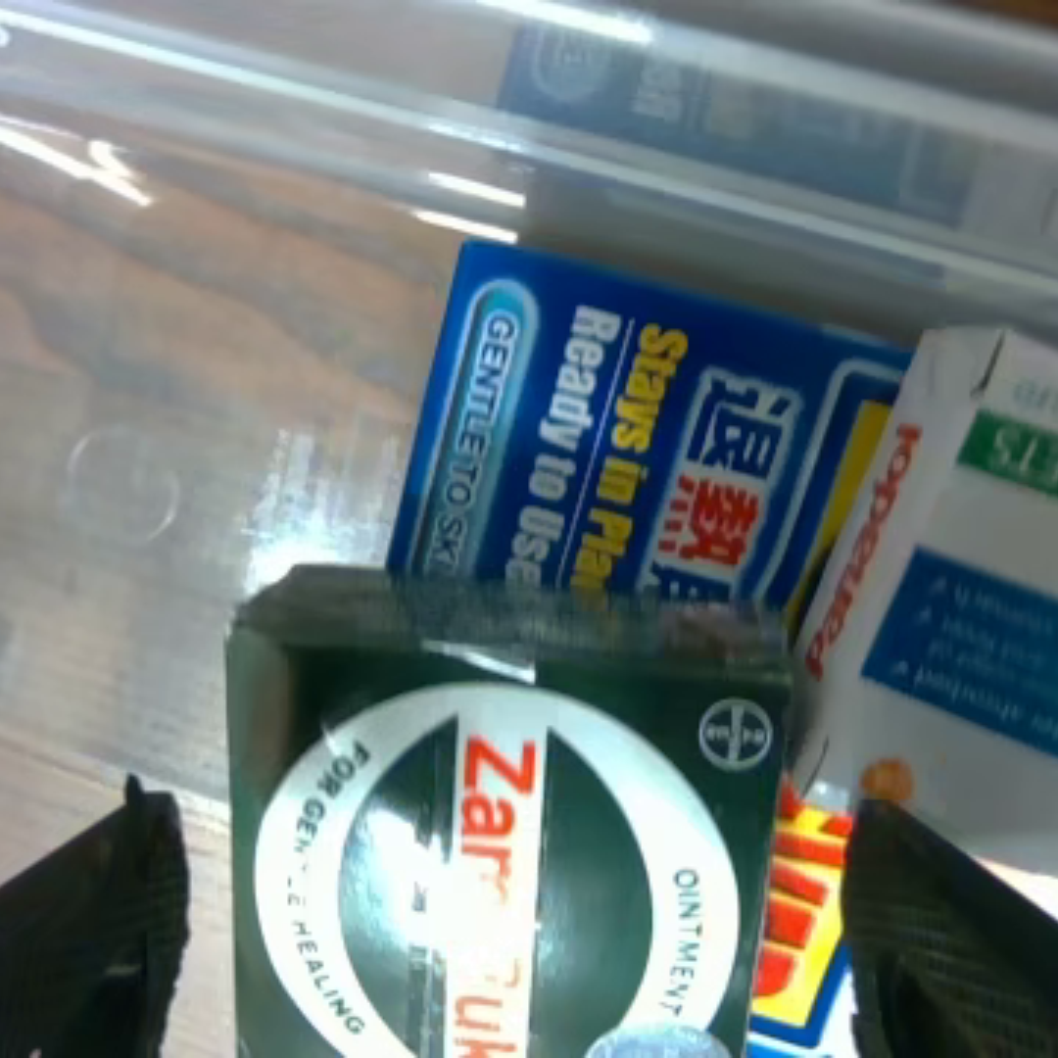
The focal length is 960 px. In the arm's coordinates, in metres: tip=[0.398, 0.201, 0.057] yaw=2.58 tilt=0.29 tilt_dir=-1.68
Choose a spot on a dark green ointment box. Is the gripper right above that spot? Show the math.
Dark green ointment box: pixel (509, 839)
Going straight down, the gripper lands at: (522, 838)
Gap right in the image: about -0.001 m
Gap up in the image: about 0.000 m
Image right, in the arm's axes = (cos(yaw), sin(yaw)) = (cos(2.58), sin(2.58)) = (-0.846, 0.533)
Image up, in the arm's axes = (-sin(yaw), cos(yaw)) = (-0.533, -0.846)
Move = gap right * image right + gap up * image up = -0.001 * (-0.846, 0.533) + 0.000 * (-0.533, -0.846) = (0.001, -0.001) m
New position = tip + move = (0.398, 0.201) + (0.001, -0.001) = (0.399, 0.200) m
Length of the move = sqrt(0.001^2 + (-0.001)^2) = 0.001 m
Lined up (within 0.02 m)? 0.001 < 0.02, so yes
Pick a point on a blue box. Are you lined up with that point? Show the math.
Blue box: pixel (609, 442)
Going straight down, the gripper lands at: (522, 838)
Gap right in the image: about 0.007 m
Gap up in the image: about 0.041 m
Image right, in the arm's axes = (cos(yaw), sin(yaw)) = (cos(2.58), sin(2.58)) = (-0.846, 0.533)
Image up, in the arm's axes = (-sin(yaw), cos(yaw)) = (-0.533, -0.846)
Move = gap right * image right + gap up * image up = 0.007 * (-0.846, 0.533) + 0.041 * (-0.533, -0.846) = (-0.028, -0.031) m
New position = tip + move = (0.398, 0.201) + (-0.028, -0.031) = (0.370, 0.170) m
Length of the move = sqrt((-0.028)^2 + (-0.031)^2) = 0.042 m
Lined up (within 0.02 m)? 0.042 >= 0.02, so no
